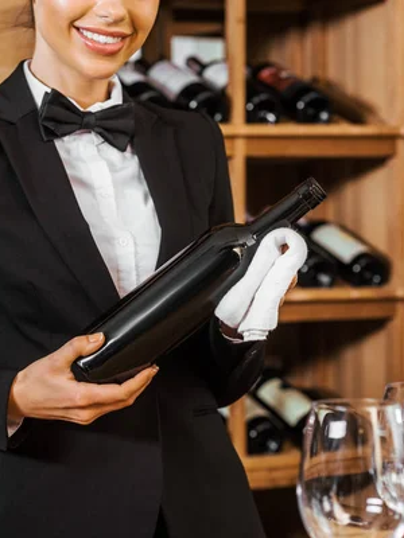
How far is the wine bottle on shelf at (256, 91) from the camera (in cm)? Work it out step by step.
Opposite edges: (195, 55), (271, 123)
Actual span ≈ 24.5 cm
Apparent span = √((271 − 195)² + (123 − 55)²) = 102 px
Focal length ≈ 1120 px
Depth = focal length × actual span / apparent span = 1120 × 24.5 / 102 = 269.0 cm
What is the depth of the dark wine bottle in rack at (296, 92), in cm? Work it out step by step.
Opposite edges: (252, 65), (328, 122)
Actual span ≈ 22.9 cm
Apparent span = √((328 − 252)² + (122 − 65)²) = 95 px
Depth = focal length × actual span / apparent span = 1120 × 22.9 / 95 = 270.0 cm
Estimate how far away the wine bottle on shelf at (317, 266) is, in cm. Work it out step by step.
Opposite edges: (309, 239), (309, 287)
Actual span ≈ 11.7 cm
Apparent span = 287 − 239 = 48 px
Depth = focal length × actual span / apparent span = 1120 × 11.7 / 48 = 273.0 cm
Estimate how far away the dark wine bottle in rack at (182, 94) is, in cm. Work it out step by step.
Opposite edges: (151, 65), (227, 117)
Actual span ≈ 21.0 cm
Apparent span = √((227 − 151)² + (117 − 65)²) = 92 px
Depth = focal length × actual span / apparent span = 1120 × 21.0 / 92 = 255.7 cm
